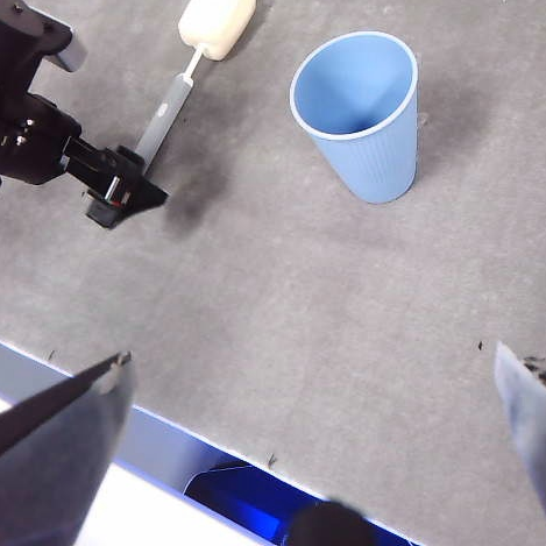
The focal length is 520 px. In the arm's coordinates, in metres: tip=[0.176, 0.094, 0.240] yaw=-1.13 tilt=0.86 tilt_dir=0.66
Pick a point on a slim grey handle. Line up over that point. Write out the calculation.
Slim grey handle: pixel (174, 100)
Spot straight below the gripper: (406, 465)
Error right in the image ≈ -0.197 m
Error up in the image ≈ 0.324 m
Image right, in the arm's axes = (cos(yaw), sin(yaw)) = (cos(-1.13), sin(-1.13)) = (0.427, -0.904)
Image up, in the arm's axes = (-sin(yaw), cos(yaw)) = (0.904, 0.427)
Move = error right * image right + error up * image up = -0.197 * (0.427, -0.904) + 0.324 * (0.904, 0.427) = (0.209, 0.316) m
Target = tip + move = (0.176, 0.094) + (0.209, 0.316) = (0.385, 0.410) m
Length of the move = sqrt(0.209^2 + 0.316^2) = 0.379 m
Lined up before the move (within 0.02 m)? 0.379 >= 0.02, so no
